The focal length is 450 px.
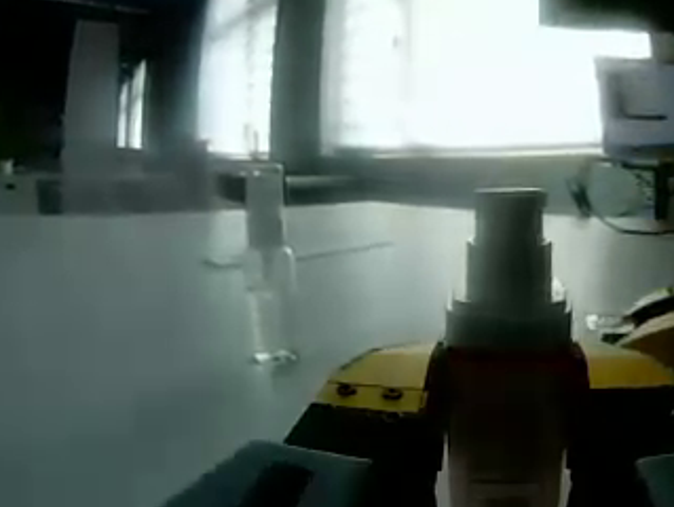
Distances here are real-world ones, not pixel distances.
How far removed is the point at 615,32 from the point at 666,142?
0.29 m

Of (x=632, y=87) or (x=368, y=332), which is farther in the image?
(x=632, y=87)

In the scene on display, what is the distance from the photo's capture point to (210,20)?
12.570 feet

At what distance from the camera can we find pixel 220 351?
0.30 metres

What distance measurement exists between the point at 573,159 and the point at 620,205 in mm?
352

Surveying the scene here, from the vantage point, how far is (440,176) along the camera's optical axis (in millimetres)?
1778

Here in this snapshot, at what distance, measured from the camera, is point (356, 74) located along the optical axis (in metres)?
2.19

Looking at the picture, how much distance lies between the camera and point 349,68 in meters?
2.23

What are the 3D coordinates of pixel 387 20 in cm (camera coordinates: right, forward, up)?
(20.0, 196.9, 111.7)

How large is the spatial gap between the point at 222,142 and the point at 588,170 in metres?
3.19

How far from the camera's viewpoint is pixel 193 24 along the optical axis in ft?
13.52

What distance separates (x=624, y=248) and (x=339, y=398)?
585 millimetres

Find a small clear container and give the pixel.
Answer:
(271,286)

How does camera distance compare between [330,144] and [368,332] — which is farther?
[330,144]

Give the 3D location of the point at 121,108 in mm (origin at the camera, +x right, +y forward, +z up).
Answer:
(-2622, 4660, 1447)

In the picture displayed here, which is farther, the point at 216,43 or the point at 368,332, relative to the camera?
the point at 216,43

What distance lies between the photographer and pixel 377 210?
1.25 meters

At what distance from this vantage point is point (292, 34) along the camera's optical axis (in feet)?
8.65
